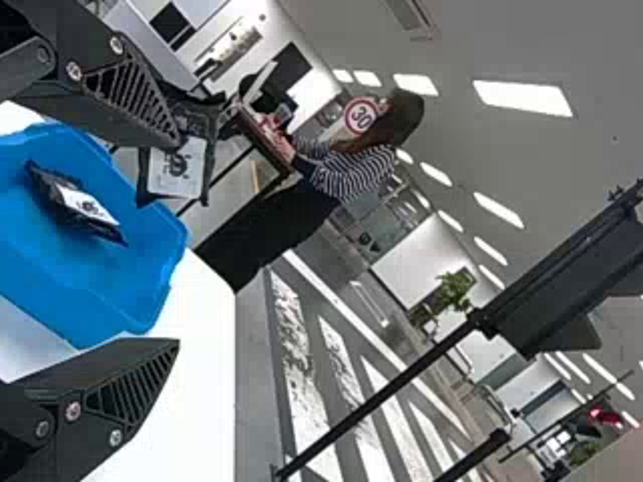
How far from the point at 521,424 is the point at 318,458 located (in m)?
6.542

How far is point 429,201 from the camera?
21.095 ft

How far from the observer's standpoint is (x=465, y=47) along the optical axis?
147.85 inches

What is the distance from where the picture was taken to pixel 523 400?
25.010 feet

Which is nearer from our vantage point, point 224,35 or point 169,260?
point 169,260

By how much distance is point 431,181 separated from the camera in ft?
21.256

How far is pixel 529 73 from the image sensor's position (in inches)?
129.53

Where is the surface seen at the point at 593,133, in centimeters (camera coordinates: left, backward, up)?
(-202.5, -318.7, 80.1)

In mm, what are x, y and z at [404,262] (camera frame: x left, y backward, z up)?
(-1220, -6366, -307)

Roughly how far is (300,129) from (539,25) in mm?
3967

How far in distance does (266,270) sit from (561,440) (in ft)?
19.289

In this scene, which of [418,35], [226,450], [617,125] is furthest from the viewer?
[418,35]

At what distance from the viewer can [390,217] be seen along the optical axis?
6.361 m

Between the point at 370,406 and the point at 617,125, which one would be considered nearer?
the point at 370,406

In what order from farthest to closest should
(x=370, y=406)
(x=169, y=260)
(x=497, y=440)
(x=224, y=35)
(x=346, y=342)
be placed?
(x=224, y=35)
(x=346, y=342)
(x=497, y=440)
(x=370, y=406)
(x=169, y=260)

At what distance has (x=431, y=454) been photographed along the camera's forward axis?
436.6cm

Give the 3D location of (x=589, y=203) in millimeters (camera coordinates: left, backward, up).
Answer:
(-2480, -3969, 345)

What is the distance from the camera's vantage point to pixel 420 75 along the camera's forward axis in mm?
4957

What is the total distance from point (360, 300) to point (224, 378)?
5795 mm

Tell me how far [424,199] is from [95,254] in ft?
20.037

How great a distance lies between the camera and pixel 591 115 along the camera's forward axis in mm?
3067

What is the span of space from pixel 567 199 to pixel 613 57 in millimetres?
2031

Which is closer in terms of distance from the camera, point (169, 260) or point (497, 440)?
point (169, 260)
